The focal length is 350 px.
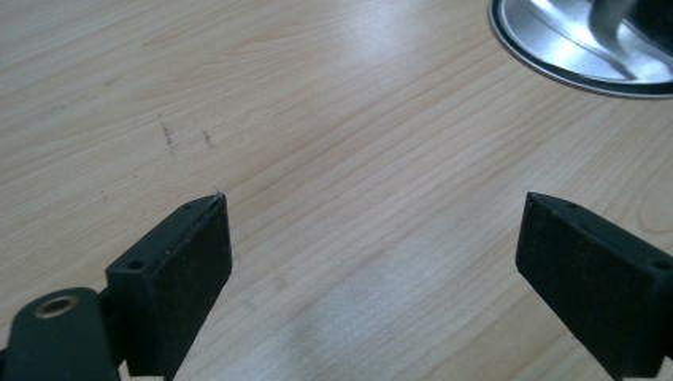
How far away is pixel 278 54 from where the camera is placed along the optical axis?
0.235 m

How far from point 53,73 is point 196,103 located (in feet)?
0.413

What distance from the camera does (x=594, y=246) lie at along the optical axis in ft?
0.228

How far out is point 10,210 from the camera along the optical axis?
19.2cm

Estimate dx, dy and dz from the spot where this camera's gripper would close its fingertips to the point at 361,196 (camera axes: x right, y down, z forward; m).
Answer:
(0.003, -0.005, 0.059)

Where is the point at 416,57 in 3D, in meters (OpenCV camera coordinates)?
(0.051, -0.085, 0.219)

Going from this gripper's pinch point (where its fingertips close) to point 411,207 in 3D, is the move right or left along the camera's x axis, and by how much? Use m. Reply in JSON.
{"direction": "right", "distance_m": 0.027}

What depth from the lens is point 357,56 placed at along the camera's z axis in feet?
0.739

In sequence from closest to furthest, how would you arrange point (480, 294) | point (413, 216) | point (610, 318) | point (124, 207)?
1. point (610, 318)
2. point (480, 294)
3. point (413, 216)
4. point (124, 207)

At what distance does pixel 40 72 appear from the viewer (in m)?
0.253

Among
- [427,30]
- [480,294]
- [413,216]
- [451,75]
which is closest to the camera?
[480,294]

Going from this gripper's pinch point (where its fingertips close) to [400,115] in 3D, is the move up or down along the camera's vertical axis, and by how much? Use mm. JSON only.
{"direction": "up", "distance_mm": 51}

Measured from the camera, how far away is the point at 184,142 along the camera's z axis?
0.668 feet

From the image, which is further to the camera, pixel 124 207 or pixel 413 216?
pixel 124 207

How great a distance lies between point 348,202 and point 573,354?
109 mm

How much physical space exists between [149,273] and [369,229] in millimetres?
112

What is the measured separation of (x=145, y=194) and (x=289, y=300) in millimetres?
103

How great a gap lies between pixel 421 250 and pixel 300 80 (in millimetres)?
132

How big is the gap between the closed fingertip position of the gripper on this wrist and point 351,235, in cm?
5.1

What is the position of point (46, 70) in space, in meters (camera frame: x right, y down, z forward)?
(-0.215, -0.089, 0.253)

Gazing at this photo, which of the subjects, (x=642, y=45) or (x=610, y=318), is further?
(x=642, y=45)

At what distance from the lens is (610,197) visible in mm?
157

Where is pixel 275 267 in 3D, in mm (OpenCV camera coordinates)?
(-28, 35, 158)

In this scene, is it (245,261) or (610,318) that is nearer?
(610,318)

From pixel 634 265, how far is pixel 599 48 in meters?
0.195

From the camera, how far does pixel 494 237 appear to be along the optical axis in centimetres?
15.4

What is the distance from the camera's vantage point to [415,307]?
143mm
